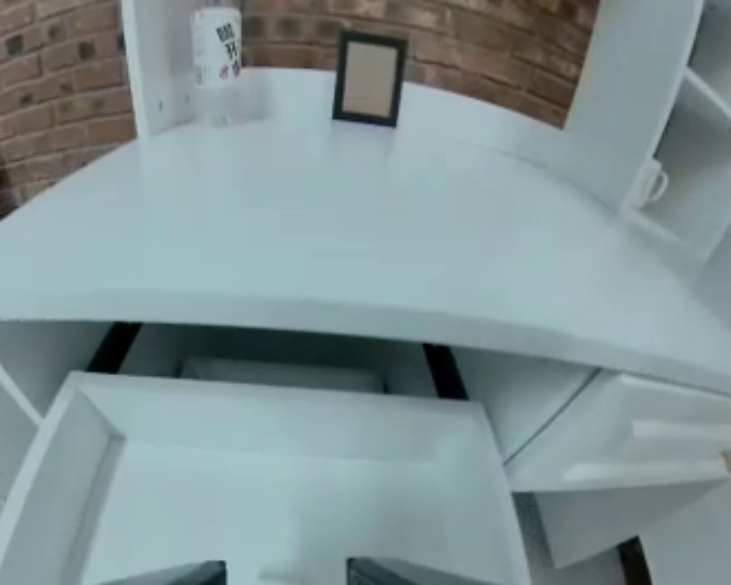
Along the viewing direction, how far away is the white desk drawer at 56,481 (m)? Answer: 0.138 metres
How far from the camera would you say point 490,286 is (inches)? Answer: 6.1 inches
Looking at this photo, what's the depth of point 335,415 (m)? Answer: 0.231 metres
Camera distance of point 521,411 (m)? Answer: 0.235 metres
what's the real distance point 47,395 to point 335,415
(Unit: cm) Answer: 22.5 centimetres
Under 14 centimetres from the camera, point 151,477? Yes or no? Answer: no
